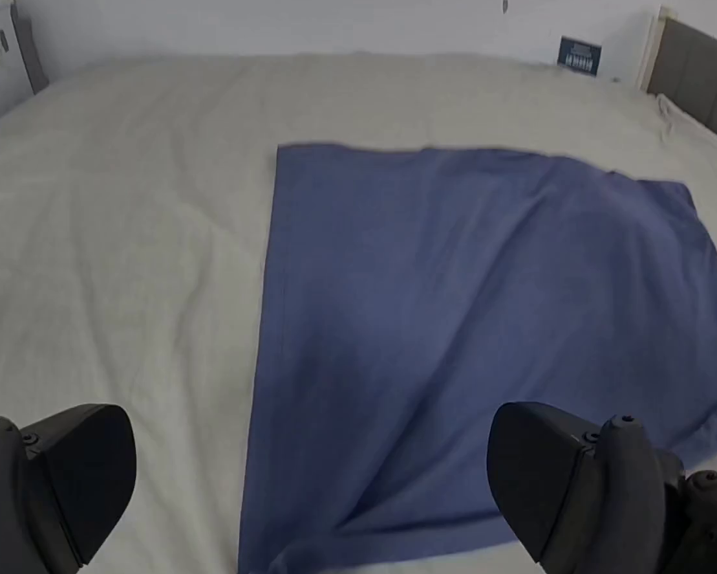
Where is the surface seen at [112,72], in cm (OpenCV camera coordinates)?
(-68.8, -59.0, 74.8)

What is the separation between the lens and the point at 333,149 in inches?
18.80

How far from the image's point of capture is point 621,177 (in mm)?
467

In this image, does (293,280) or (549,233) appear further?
(549,233)

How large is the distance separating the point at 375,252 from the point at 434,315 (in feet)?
0.288

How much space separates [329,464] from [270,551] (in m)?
0.071

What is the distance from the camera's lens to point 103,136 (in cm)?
48.5

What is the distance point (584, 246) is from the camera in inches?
15.16

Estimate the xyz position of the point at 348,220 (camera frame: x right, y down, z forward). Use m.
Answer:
(-0.010, -0.070, 0.387)

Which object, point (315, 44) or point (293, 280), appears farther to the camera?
point (315, 44)

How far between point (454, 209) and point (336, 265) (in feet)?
0.535

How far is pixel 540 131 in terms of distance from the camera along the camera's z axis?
572mm

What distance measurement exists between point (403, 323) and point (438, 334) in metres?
0.031

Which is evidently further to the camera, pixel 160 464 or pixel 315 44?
pixel 315 44

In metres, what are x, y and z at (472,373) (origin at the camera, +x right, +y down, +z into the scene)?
(0.093, 0.071, 0.287)

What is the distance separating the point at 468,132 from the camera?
1.785 ft

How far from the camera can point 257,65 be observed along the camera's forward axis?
756mm

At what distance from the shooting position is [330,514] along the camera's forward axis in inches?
8.31

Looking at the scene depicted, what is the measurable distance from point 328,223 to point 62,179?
41.1 cm

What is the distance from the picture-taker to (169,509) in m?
0.197

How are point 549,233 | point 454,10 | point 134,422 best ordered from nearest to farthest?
point 134,422
point 549,233
point 454,10

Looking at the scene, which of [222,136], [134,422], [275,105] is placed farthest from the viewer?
[275,105]

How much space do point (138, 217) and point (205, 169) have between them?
114 mm
